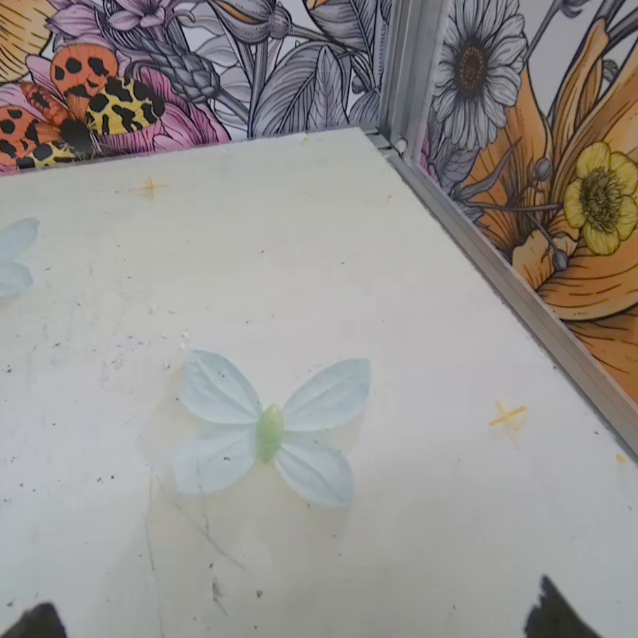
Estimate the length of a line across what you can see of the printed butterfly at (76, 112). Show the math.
Physical size ~ 12.2 cm
Edge pixels: (15, 166), (119, 75)
Size in pixels = sqrt((119 - 15)**2 + (166 - 75)**2) = 138 px
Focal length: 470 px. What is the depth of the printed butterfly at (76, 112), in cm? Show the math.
Depth = focal length * physical size / size in pixels = 470 * 12.2 / 138 = 41.6 cm
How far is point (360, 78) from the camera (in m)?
0.462
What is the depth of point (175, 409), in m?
0.244
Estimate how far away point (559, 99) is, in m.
0.316
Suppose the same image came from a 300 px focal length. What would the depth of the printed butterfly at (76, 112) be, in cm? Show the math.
Depth = focal length * physical size / size in pixels = 300 * 12.2 / 138 = 26.5 cm
